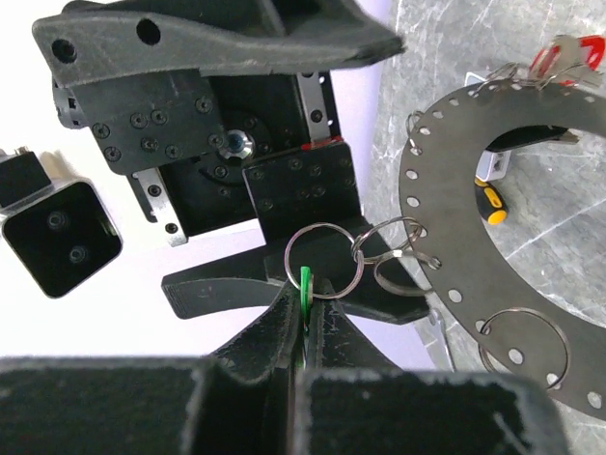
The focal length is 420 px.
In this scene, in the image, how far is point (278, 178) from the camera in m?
0.188

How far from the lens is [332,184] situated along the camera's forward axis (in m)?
0.194

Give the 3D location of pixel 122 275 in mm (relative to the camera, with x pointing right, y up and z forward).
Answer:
(-357, -96, 848)

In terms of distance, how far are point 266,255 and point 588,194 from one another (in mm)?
305

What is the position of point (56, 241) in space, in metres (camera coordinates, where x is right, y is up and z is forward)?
(-0.106, -0.006, 0.185)

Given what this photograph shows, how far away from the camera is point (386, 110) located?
0.710 m

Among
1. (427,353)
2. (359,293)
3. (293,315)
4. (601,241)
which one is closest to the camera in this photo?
(293,315)

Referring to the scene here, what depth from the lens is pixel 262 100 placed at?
0.183 metres

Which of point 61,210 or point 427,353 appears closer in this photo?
point 61,210

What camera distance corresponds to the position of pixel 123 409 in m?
0.033

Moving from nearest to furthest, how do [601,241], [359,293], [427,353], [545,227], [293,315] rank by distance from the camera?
[293,315], [359,293], [601,241], [545,227], [427,353]

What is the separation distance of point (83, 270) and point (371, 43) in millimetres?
164

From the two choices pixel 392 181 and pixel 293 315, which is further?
pixel 392 181

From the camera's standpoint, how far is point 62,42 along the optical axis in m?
0.145

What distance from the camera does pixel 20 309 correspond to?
0.800 m

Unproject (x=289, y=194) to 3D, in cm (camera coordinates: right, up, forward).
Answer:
(-0.6, 1.5, 19.2)

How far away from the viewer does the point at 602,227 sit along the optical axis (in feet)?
1.089

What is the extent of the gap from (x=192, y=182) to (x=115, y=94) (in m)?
0.047

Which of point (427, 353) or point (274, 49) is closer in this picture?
point (274, 49)

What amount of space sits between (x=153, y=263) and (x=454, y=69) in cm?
66.9

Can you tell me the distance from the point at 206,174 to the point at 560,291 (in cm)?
37.0

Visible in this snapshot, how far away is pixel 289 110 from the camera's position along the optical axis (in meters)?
0.187

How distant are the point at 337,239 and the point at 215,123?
0.071 m
